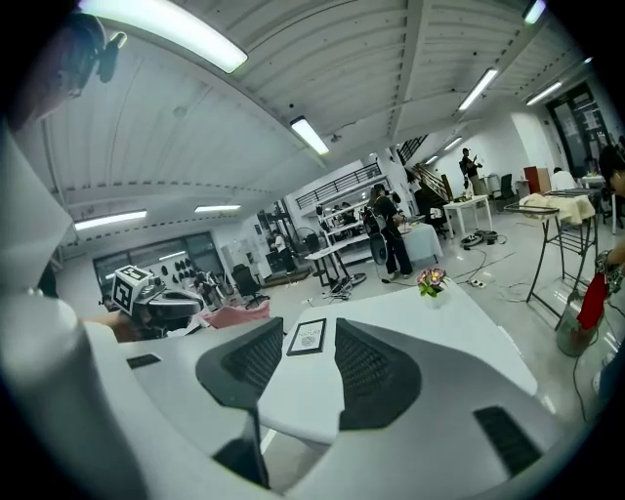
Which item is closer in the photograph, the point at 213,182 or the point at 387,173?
the point at 213,182

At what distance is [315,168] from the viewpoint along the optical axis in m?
3.92

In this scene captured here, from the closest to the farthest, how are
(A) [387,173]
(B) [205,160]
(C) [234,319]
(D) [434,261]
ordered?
(C) [234,319]
(B) [205,160]
(D) [434,261]
(A) [387,173]

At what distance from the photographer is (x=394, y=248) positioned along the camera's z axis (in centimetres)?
219.1

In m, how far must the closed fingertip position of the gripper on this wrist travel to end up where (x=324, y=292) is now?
2.91

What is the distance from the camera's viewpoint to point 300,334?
62.9 cm

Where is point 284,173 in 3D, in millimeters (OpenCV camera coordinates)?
(-758, -1948, 3585)

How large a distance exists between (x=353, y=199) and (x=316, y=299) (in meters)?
2.89

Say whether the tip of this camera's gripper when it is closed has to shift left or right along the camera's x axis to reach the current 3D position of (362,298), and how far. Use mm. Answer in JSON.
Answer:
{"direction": "right", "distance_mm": 763}

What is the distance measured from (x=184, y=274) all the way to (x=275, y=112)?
442.0cm

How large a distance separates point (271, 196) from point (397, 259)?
12.787 ft

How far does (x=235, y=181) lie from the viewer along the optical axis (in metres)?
2.91

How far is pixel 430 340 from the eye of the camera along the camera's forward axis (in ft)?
1.11

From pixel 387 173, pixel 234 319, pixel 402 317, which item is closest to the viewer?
pixel 402 317

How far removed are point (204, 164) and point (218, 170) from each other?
34.7cm

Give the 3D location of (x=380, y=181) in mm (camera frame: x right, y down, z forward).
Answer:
(1749, -1745, 3483)

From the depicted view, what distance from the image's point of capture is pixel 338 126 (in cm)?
228.3

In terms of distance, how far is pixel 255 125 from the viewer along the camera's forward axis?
1633 millimetres

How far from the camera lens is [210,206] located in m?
2.71

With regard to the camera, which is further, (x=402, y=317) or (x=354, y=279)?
(x=354, y=279)

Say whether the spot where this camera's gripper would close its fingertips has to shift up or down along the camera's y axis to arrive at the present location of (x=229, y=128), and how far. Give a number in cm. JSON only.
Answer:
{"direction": "up", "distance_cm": 163.5}

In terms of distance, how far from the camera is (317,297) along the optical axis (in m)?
2.80

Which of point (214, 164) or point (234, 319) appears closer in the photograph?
point (234, 319)

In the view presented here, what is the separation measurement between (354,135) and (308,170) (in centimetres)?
159.5

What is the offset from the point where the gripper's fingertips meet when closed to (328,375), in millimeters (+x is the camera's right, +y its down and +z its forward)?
(55, 354, 274)

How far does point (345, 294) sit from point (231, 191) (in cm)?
338.6

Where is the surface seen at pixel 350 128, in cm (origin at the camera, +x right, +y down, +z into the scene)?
(73.8, -241.6, 246.1)
